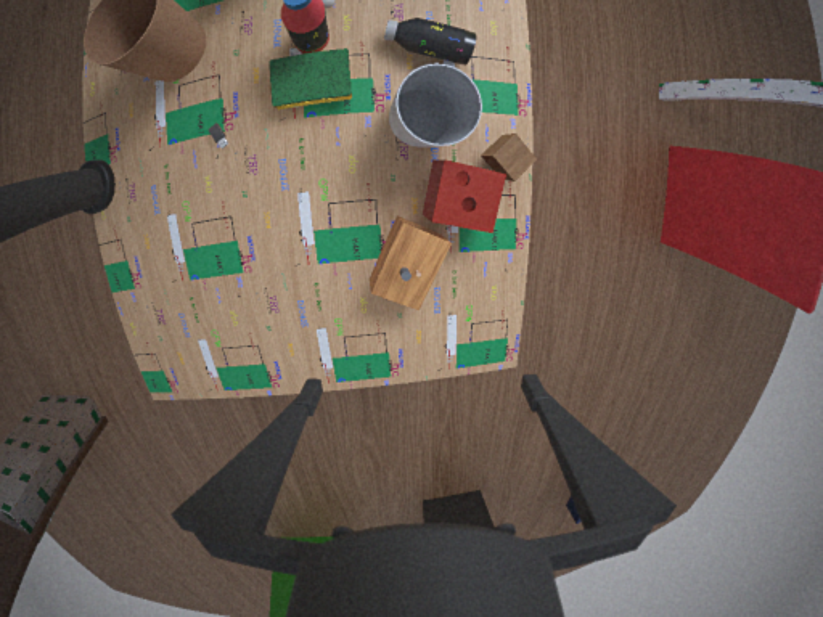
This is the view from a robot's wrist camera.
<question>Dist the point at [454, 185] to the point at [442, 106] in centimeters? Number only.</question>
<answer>13.1</answer>
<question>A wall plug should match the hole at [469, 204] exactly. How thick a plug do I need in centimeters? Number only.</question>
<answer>2.0</answer>
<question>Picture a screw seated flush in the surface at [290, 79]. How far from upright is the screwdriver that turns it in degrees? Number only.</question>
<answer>0</answer>
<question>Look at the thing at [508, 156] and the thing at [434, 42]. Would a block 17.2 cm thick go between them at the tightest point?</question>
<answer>no</answer>
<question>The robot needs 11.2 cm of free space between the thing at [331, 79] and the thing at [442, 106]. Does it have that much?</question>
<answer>no</answer>
